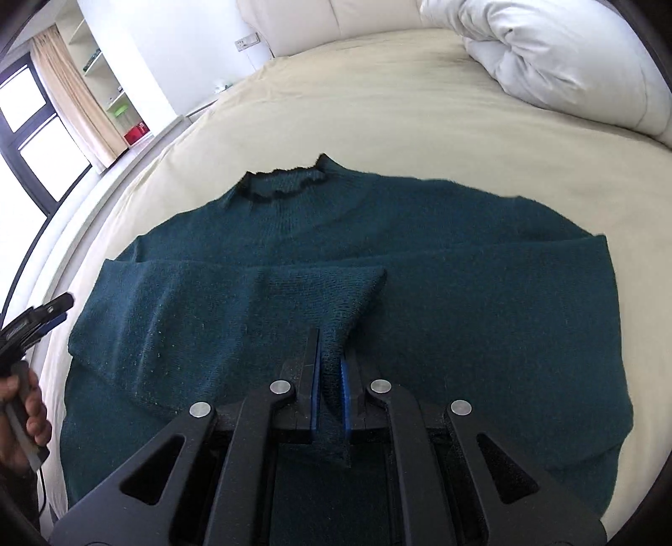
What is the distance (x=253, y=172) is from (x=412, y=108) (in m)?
0.198

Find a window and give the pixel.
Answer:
[25, 139]

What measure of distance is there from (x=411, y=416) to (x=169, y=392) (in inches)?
5.50

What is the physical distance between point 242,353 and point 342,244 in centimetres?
8.6

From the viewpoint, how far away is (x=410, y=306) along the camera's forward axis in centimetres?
12.2

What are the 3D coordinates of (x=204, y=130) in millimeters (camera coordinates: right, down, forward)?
(-274, -309, 456)

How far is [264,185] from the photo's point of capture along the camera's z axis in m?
0.219

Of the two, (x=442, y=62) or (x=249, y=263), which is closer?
(x=249, y=263)

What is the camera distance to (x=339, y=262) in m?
0.150

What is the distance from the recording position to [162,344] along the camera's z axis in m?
0.144

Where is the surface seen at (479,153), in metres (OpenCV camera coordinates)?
(0.122, -0.100, 0.177)

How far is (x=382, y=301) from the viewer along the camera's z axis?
0.128m

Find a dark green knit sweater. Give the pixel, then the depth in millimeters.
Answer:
(420, 235), 146 millimeters

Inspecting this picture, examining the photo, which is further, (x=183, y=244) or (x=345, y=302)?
(x=183, y=244)

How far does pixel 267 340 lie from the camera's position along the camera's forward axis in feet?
0.429

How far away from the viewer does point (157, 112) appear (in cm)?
128.7

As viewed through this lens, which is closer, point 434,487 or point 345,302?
point 434,487

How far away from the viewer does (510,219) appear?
13.2 cm

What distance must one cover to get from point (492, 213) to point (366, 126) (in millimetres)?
172

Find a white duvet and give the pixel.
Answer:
(567, 63)
